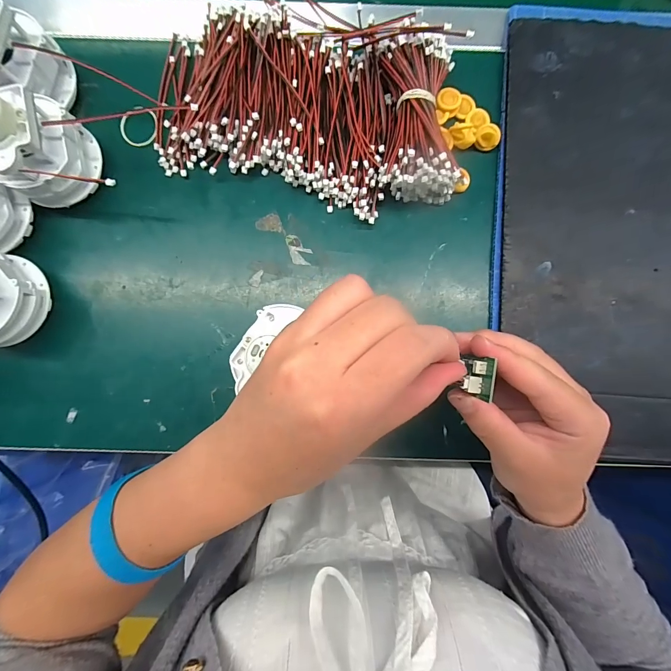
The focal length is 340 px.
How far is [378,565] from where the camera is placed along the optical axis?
242 millimetres

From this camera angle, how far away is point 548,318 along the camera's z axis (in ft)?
0.889

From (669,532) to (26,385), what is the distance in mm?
839

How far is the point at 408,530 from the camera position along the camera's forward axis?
1.058ft

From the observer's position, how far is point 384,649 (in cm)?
18.4

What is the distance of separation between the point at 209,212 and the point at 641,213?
1.157 feet

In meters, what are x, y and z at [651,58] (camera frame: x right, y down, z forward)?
(0.261, -0.229, 0.282)

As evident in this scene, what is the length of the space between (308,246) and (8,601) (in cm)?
30.2

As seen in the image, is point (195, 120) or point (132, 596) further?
point (195, 120)

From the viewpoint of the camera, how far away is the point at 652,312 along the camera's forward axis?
0.267 metres

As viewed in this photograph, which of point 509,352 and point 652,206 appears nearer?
point 509,352

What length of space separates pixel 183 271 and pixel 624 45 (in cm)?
41.2

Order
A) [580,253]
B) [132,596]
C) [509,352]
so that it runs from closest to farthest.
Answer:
[509,352], [132,596], [580,253]

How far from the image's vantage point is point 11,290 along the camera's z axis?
0.241 meters

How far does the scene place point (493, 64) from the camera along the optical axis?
29.8 cm

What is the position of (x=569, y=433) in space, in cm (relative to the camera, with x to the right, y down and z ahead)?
(12.3, 5.2, 17.9)

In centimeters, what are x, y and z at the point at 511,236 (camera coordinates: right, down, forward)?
(14.1, -8.0, 27.5)

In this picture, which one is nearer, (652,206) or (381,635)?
(381,635)

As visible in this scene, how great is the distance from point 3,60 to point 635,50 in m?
0.489

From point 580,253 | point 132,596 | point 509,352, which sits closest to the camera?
point 509,352

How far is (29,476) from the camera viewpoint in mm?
493

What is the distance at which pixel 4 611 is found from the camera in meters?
0.202

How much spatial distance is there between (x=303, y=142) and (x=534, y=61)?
204 millimetres
